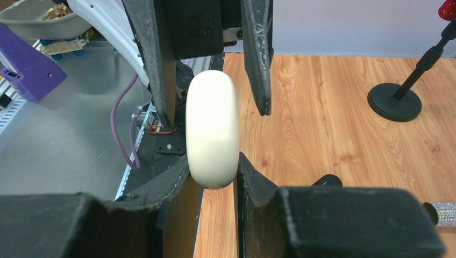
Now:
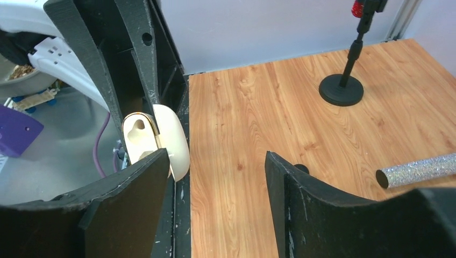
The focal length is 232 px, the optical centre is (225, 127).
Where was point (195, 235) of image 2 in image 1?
[202, 226]
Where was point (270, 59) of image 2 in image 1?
[317, 53]
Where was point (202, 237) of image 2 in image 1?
[210, 230]
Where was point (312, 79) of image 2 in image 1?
[361, 83]
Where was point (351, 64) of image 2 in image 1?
[418, 75]
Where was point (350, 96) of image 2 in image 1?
[404, 111]
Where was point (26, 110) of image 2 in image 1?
[52, 56]
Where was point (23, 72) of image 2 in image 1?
[56, 16]
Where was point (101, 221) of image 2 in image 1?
on the gripper
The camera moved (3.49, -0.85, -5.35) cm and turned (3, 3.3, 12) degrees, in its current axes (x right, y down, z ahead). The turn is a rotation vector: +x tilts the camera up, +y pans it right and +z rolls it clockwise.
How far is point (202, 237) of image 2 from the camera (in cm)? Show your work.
Same point in image 1: (210, 230)
Lens distortion: small
Without the rotation = (210, 230) rotated by (-3, -3.3, -12) degrees = (220, 247)
Disparity in x = 220 - 202 = 18 px
Pixels from centre = 220 - 225 = -5 px
Depth = (focal length * move right - pixels from centre * move ahead) / disparity = (232 * 3.49 - (-5) * (-5.35)) / 18 = (809.68 - 26.75) / 18 = 782.93 / 18 = 43.5 cm
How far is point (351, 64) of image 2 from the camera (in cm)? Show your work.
Same point in image 1: (418, 75)
Lens distortion: small
Without the rotation = (418, 75) rotated by (-3, -3.3, -12) degrees = (381, 54)
Disparity in x = 381 - 351 = 30 px
Pixels from centre = 381 - 225 = 156 px
Depth = (focal length * move right - pixels from centre * move ahead) / disparity = (232 * 3.49 - 156 * (-5.35)) / 30 = (809.68 - (-834.6)) / 30 = 1644.28 / 30 = 54.8 cm
